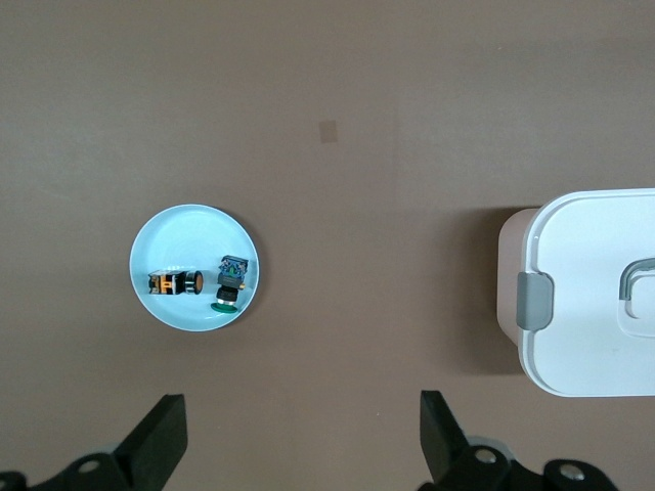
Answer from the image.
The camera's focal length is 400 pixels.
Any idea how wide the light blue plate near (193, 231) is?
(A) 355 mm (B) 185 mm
(B) 185 mm
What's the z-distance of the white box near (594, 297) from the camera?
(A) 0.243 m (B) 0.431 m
(B) 0.431 m
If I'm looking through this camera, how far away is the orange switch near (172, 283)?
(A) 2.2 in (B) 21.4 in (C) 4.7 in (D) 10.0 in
(B) 21.4 in
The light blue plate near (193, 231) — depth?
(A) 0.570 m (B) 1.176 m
(A) 0.570 m
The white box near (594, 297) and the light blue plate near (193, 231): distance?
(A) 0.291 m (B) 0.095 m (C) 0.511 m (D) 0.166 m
(C) 0.511 m
